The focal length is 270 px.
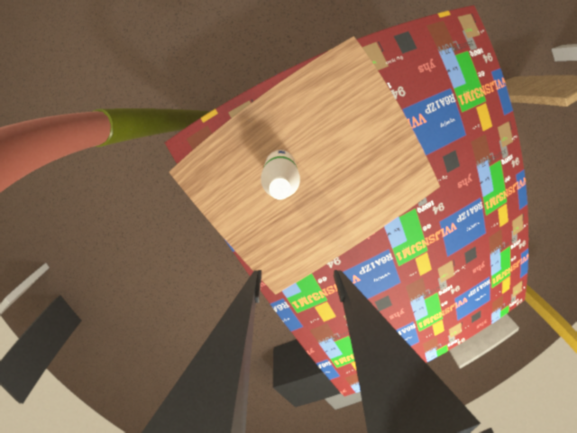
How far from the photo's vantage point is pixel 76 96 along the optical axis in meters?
1.273

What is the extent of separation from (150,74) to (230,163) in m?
1.226

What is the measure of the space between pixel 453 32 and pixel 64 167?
7.302 feet

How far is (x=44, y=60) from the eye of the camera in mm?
1137

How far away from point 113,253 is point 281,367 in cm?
150.2

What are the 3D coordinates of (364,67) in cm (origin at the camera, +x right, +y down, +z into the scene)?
(15.8, -31.0, 48.5)

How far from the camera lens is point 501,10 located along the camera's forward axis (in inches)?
42.84

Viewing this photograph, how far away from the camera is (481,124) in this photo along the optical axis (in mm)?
525

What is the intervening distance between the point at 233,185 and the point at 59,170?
179.0cm

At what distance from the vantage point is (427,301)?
71.0cm

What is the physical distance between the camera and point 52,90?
1231mm

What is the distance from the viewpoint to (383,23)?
1.204 meters

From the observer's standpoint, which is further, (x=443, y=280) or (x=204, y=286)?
(x=204, y=286)

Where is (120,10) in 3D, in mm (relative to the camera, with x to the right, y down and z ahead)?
(-1048, -1284, 1096)

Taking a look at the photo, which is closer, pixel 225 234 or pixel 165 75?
pixel 225 234

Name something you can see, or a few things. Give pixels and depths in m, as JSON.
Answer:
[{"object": "bottle", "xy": [279, 170], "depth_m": 0.398}]

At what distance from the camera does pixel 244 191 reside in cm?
57.6

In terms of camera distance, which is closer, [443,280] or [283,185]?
[283,185]
